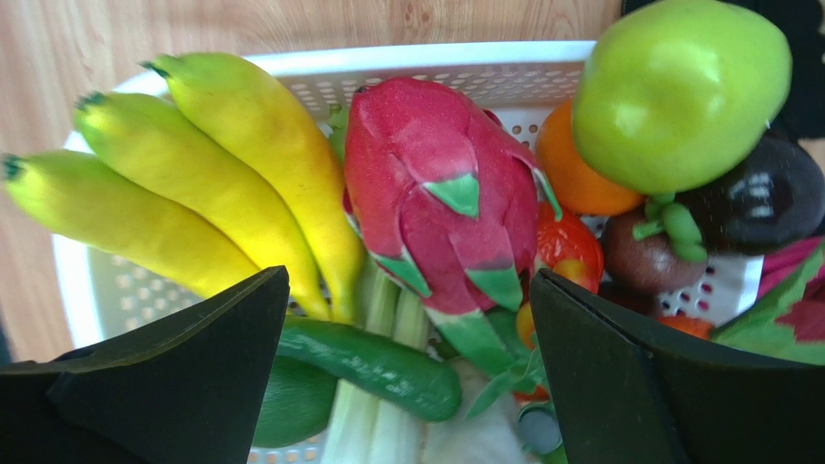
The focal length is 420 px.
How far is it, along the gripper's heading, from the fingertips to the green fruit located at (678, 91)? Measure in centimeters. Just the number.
4.8

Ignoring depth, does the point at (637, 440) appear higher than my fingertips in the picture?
no

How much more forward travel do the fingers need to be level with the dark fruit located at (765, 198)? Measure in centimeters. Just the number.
4.5

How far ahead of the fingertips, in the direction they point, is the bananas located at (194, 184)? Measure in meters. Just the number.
0.038

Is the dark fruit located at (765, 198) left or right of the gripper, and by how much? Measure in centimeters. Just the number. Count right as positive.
15.8

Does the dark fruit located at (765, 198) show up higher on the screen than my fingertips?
yes

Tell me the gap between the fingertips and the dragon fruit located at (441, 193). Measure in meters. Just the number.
0.039

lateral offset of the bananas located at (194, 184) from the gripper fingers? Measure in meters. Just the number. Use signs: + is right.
-0.085

